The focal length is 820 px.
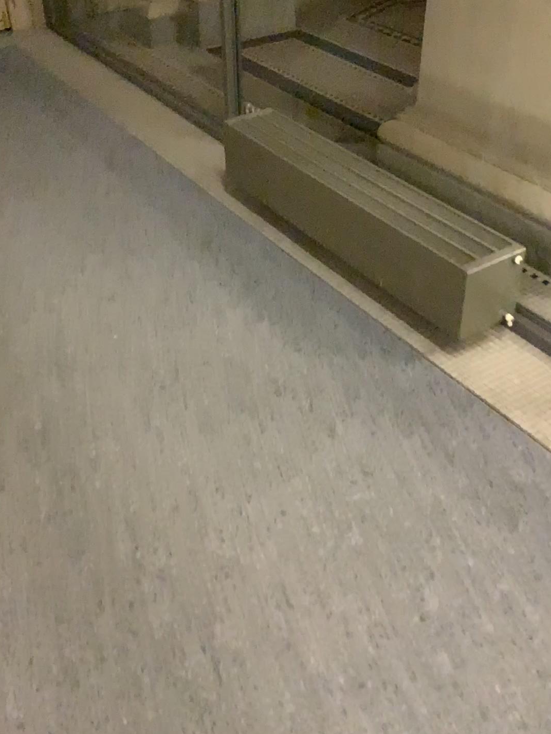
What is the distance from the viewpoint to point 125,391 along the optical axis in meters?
2.07

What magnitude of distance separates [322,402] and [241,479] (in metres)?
0.32

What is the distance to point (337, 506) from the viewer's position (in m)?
1.76

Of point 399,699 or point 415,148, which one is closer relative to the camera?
point 399,699

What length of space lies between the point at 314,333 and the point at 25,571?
100 cm

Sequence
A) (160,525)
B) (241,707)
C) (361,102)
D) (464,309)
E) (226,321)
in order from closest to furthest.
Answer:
(241,707) < (160,525) < (464,309) < (226,321) < (361,102)

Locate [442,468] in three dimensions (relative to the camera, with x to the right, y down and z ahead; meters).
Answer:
(0.37, 0.23, 1.85)

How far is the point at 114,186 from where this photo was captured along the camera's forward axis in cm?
299

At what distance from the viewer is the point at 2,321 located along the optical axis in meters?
2.32

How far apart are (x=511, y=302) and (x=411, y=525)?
2.59 ft

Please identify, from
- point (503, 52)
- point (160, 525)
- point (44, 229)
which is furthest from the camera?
point (44, 229)

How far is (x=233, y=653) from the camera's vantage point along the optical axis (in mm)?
1489

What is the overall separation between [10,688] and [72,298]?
124 centimetres

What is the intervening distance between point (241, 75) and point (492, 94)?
1642mm

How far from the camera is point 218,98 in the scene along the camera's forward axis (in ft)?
10.3

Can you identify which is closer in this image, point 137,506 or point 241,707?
point 241,707

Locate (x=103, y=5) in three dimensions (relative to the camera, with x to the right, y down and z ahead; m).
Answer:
(-0.96, -2.00, 4.45)

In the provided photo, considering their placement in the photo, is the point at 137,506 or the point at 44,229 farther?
the point at 44,229

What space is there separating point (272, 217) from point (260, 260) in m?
0.23

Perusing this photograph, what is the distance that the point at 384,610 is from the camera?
1.56 meters

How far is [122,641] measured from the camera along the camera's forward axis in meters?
1.51

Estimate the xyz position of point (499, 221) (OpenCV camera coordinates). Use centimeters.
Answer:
(71, -46, 257)

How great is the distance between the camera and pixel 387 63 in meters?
4.12
